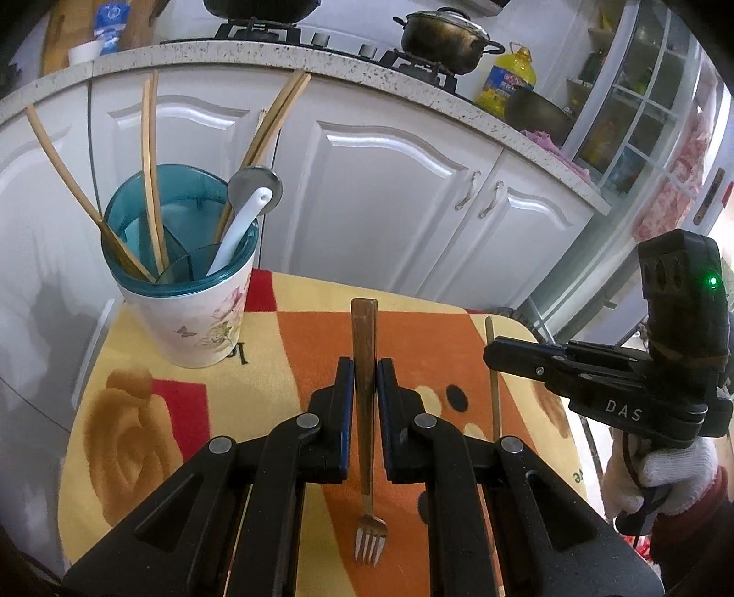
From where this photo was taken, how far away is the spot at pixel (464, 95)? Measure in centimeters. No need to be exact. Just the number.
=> 81
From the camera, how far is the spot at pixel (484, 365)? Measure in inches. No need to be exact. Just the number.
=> 13
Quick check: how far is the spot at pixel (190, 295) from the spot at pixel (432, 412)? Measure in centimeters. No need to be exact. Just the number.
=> 24
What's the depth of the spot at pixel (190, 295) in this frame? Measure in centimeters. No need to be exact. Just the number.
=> 15
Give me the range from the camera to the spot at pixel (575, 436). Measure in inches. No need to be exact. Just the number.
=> 12
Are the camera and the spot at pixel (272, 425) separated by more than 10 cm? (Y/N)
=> Y
